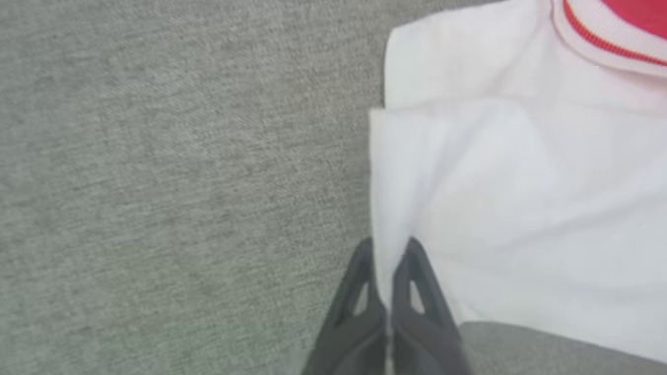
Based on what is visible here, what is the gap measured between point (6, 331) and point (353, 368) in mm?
108

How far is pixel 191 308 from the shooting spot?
136 mm

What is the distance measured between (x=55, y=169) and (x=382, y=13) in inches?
3.83

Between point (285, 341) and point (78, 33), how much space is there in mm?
99

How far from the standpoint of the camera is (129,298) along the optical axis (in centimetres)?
13.5

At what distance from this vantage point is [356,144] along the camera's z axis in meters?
0.139

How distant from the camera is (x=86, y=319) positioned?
0.135m

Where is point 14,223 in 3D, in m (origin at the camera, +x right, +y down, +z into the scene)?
(-0.081, 0.010, 0.136)

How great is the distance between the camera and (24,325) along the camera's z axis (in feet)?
0.440

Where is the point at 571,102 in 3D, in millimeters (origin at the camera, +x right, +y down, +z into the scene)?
(69, -25, 133)

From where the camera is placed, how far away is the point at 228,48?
14.0cm

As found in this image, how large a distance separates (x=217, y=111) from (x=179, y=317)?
5.6 cm

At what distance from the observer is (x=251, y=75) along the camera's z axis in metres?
0.139

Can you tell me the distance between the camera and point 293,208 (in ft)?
0.451

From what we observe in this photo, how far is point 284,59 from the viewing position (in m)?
0.140

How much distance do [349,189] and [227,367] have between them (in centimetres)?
5.9

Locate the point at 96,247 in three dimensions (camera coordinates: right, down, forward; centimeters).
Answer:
(-6.1, 1.6, 13.6)

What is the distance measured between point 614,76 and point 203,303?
0.134 metres
